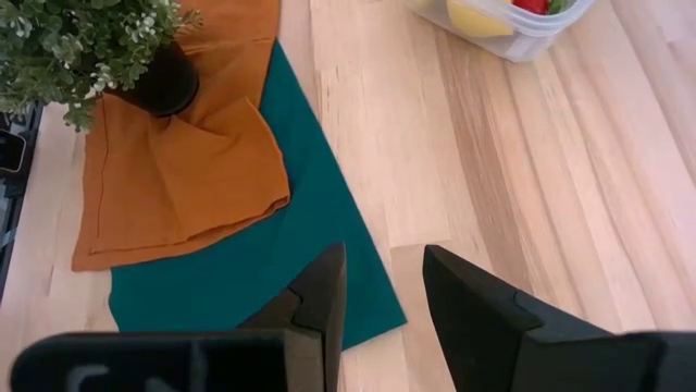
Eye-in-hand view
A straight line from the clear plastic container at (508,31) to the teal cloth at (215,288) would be 29.2 centimetres long.
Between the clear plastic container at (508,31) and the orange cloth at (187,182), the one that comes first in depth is the clear plastic container.
